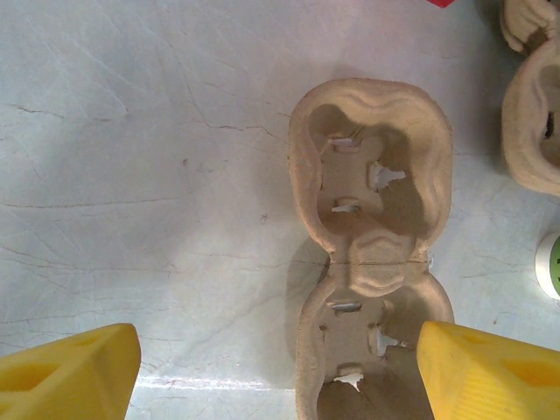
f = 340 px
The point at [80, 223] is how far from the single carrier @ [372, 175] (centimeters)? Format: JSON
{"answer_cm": 18.8}
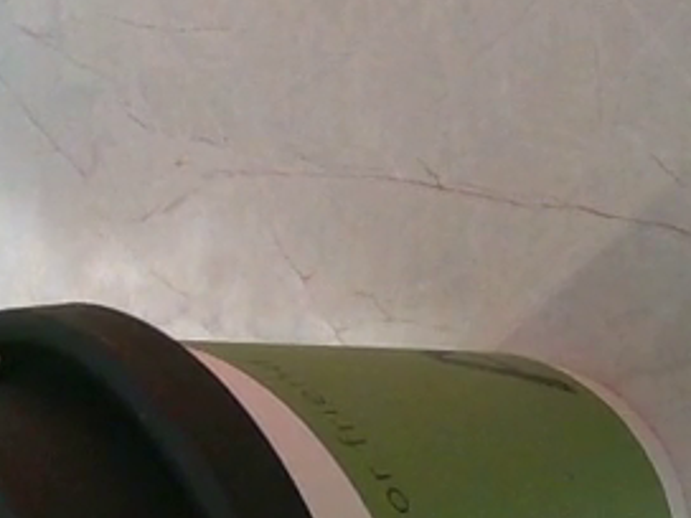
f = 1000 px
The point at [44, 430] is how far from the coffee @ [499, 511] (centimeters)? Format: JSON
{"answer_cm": 5.6}
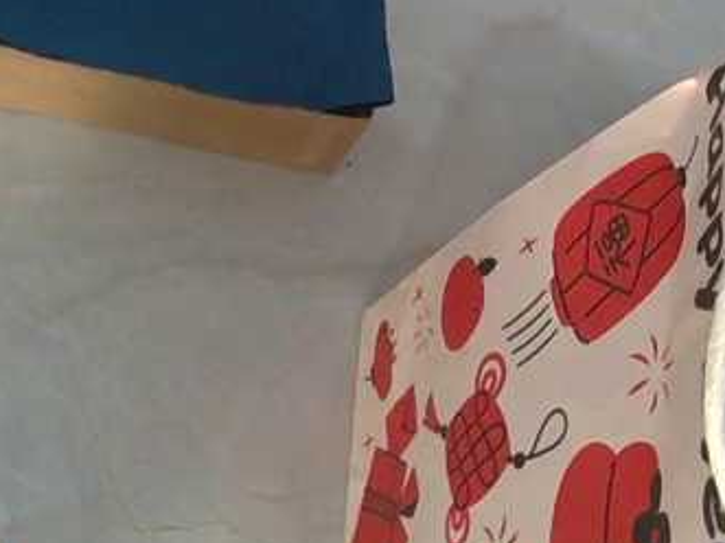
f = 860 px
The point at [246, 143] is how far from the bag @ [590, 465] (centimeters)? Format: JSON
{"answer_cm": 24.5}
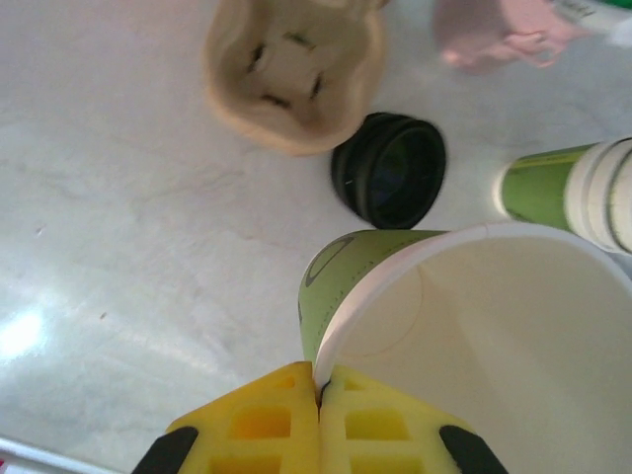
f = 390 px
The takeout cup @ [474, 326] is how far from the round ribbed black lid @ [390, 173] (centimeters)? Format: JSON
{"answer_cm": 19.0}
